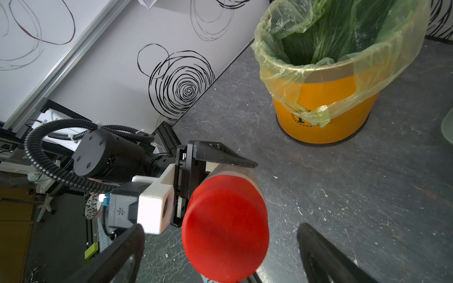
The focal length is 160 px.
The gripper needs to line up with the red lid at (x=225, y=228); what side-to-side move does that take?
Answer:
0.2 cm to the right.
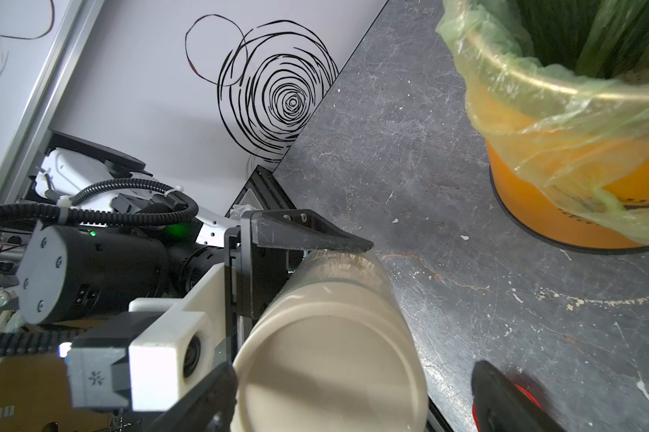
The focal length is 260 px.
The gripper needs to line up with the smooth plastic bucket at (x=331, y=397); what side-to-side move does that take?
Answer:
1.0 cm to the left.
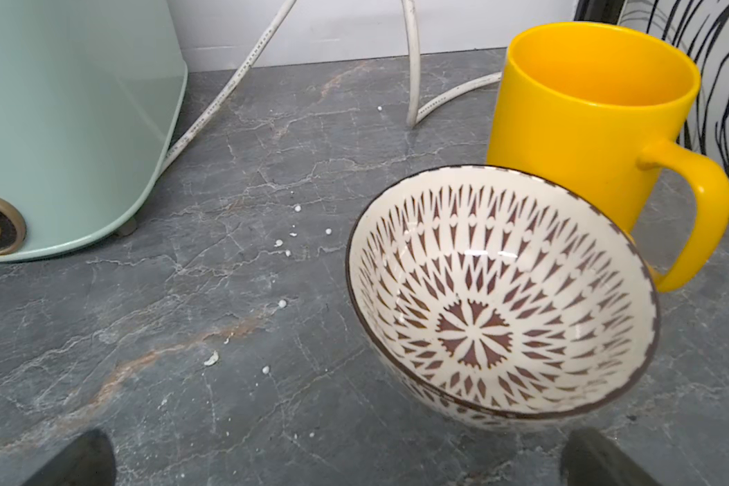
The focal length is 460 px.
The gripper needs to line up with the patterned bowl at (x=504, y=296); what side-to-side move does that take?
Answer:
7.6 cm to the right.
